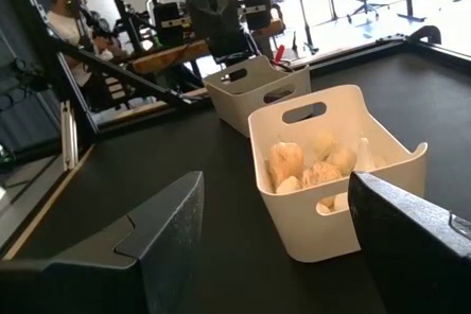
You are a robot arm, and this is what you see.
the white basket at pixel (315,233) offset from gripper (L/R): 41 millimetres to the right
Image vertical correction to aim the jaws at the white basket at pixel (315,233): down
